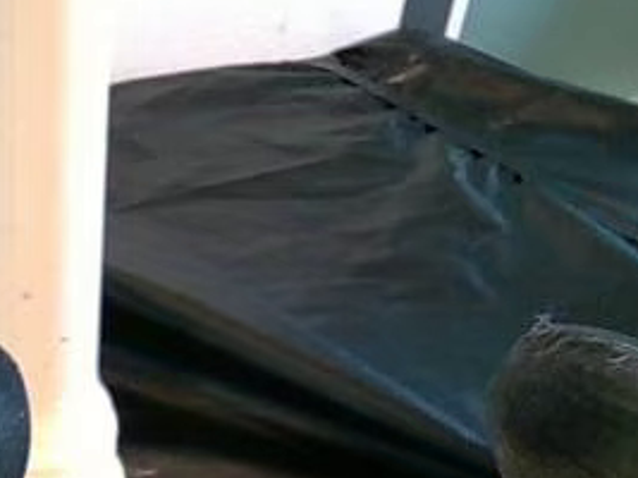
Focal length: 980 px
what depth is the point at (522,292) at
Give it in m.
0.417 m

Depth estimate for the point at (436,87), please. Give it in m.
0.639 m

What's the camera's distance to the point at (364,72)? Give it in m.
0.644 m

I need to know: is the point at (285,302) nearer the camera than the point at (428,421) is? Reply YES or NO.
NO

